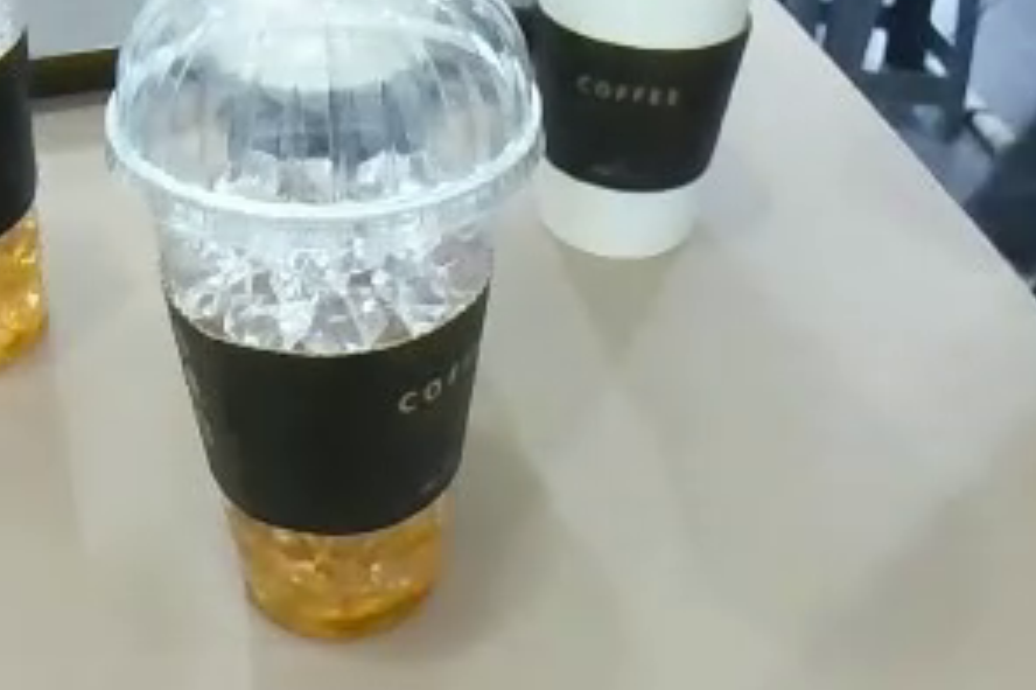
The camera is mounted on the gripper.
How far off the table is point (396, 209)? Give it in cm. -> 14.7
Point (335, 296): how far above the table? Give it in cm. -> 12.3
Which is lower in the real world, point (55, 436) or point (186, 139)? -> point (55, 436)
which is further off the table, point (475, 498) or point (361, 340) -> point (361, 340)
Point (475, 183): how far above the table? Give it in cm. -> 14.7
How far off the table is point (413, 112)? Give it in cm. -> 16.1
